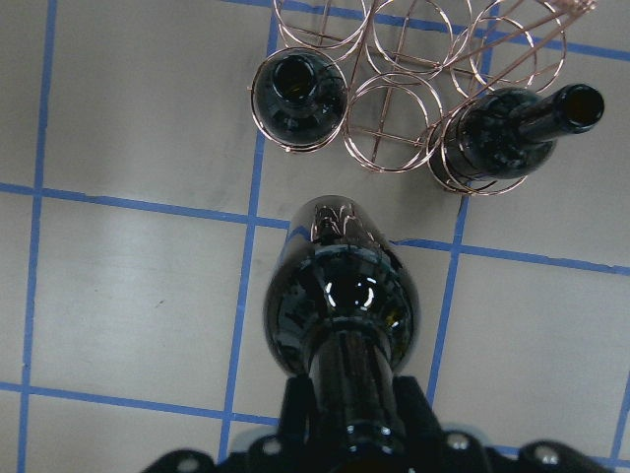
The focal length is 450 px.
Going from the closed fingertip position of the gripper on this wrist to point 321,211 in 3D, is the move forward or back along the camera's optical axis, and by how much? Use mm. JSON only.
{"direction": "forward", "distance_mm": 119}

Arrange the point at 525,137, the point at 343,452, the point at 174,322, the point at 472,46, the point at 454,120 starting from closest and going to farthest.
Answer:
the point at 343,452 → the point at 525,137 → the point at 454,120 → the point at 472,46 → the point at 174,322

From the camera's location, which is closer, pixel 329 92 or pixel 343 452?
pixel 343 452

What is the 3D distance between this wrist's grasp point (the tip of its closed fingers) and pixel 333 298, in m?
0.039

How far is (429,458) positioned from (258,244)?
1.394 ft

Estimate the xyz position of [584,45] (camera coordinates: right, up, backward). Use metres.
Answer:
(0.292, 0.208, -0.501)

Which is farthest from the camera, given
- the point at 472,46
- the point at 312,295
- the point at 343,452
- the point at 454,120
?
the point at 472,46

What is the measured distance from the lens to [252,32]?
49.7cm

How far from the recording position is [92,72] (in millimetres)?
501

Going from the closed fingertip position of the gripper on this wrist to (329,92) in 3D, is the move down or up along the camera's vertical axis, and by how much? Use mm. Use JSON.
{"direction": "up", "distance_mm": 163}

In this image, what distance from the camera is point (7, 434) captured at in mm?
550

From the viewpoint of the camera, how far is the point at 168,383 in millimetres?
544

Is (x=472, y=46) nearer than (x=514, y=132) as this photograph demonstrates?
No

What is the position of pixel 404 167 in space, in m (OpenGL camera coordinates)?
(0.092, 0.074, -0.504)

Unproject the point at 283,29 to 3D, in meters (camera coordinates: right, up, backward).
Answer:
(-0.040, 0.223, -0.497)

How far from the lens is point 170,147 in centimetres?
51.1

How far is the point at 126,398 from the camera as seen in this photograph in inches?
21.49

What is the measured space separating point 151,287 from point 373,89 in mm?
340

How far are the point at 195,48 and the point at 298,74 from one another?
29.4 cm

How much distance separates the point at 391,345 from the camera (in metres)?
0.176

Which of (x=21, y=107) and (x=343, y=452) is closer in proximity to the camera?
(x=343, y=452)

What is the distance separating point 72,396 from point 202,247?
243mm

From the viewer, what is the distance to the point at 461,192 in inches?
20.08

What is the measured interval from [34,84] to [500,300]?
0.583 metres

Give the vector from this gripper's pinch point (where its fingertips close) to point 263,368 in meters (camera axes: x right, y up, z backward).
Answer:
(-0.079, -0.100, -0.383)

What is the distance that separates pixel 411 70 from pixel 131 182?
1.112ft

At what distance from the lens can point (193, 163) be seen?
1.685 ft
